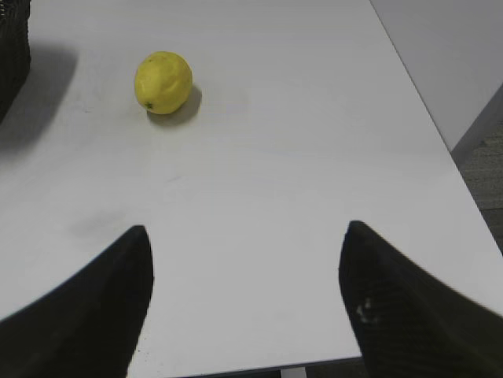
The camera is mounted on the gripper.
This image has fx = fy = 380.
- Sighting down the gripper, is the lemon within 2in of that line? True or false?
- false
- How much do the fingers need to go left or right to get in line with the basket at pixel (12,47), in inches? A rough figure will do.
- left 9in
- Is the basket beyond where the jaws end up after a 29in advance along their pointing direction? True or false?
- false
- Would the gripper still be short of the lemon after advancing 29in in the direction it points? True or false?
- false
